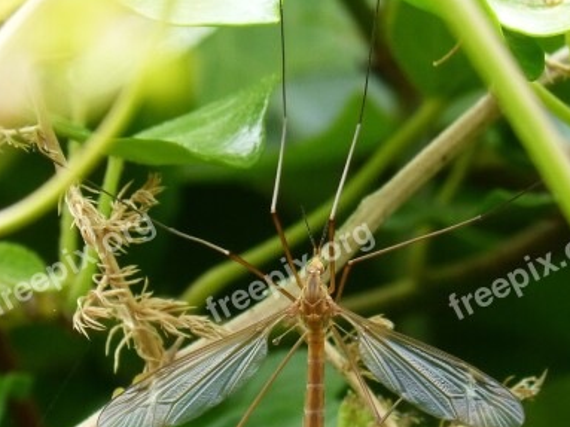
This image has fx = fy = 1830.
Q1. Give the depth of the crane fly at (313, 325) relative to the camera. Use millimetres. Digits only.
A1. 175

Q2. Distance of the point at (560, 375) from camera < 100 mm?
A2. no

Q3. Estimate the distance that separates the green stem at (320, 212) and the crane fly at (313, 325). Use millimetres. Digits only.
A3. 27

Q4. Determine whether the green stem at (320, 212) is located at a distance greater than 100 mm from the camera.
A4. yes

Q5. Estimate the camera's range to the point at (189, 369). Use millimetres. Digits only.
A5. 166

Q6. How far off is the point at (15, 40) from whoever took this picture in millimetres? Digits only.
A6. 117

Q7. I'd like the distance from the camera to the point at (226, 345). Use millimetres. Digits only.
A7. 167

